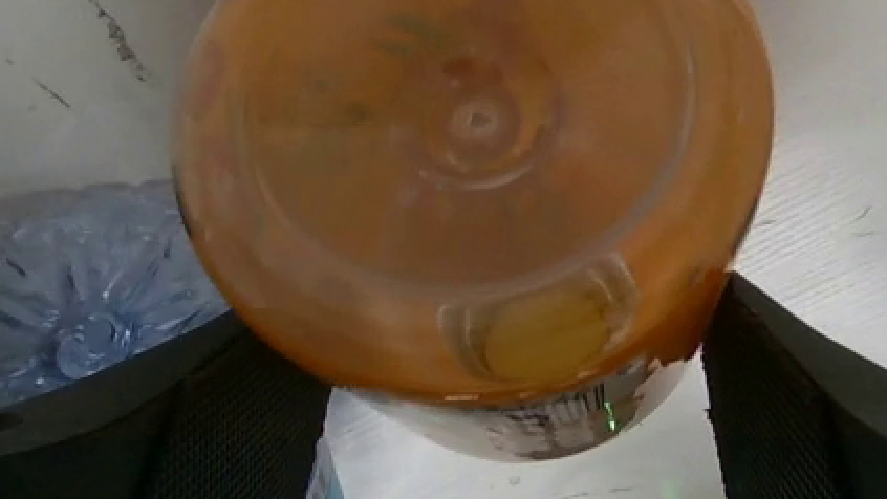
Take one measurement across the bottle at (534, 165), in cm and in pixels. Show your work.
Real size ≈ 7.1 cm
Endpoints: (205, 25), (733, 251)
Size in the image = √((733 − 205)² + (251 − 25)²) = 574 px
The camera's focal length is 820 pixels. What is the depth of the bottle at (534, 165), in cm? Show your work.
Distance from the camera = focal length × real size ÷ size in the image = 820 × 7.1 ÷ 574 = 10.1 cm
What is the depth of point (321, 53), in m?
0.100
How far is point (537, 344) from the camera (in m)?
0.095
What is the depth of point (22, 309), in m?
0.152
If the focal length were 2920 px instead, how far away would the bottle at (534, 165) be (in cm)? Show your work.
Distance from the camera = focal length × real size ÷ size in the image = 2920 × 7.1 ÷ 574 = 36.1 cm
